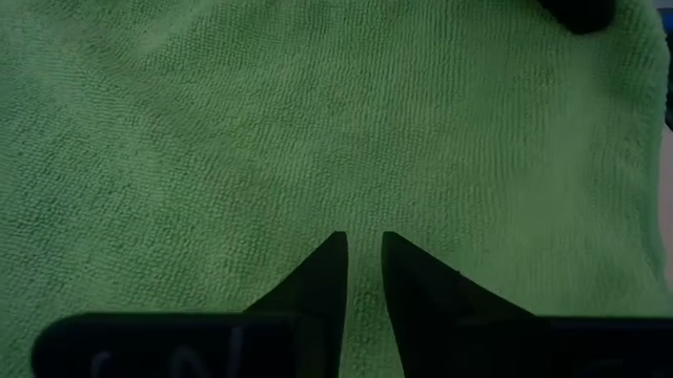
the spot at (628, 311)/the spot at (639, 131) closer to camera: spot at (628, 311)
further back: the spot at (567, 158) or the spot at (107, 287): spot at (567, 158)
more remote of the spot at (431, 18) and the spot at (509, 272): spot at (431, 18)
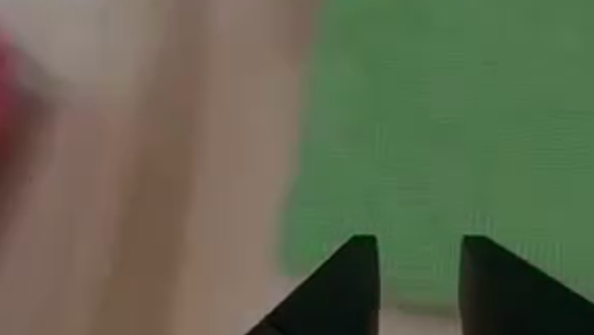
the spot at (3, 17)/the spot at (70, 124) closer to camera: spot at (70, 124)
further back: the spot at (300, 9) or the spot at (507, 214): spot at (300, 9)
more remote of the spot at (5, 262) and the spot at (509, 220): spot at (5, 262)
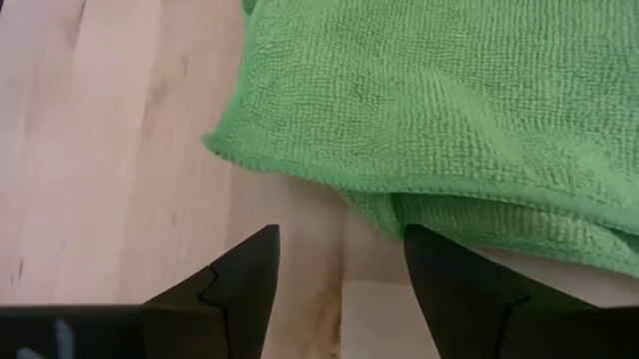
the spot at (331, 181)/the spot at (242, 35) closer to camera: spot at (331, 181)
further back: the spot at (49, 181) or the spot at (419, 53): spot at (49, 181)
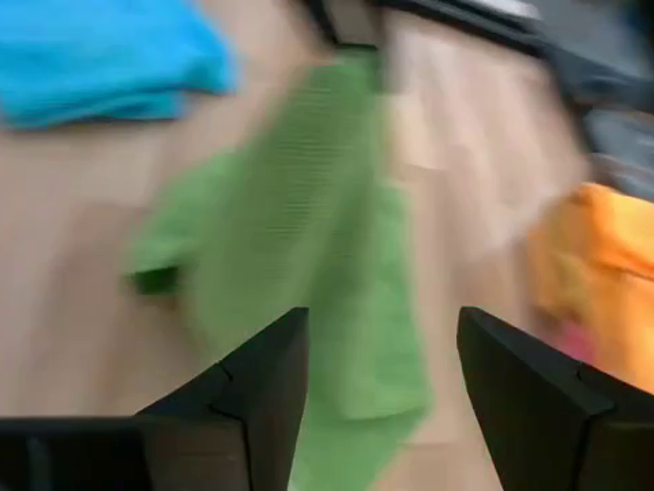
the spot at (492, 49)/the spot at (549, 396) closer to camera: spot at (549, 396)
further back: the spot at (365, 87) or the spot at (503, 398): spot at (365, 87)
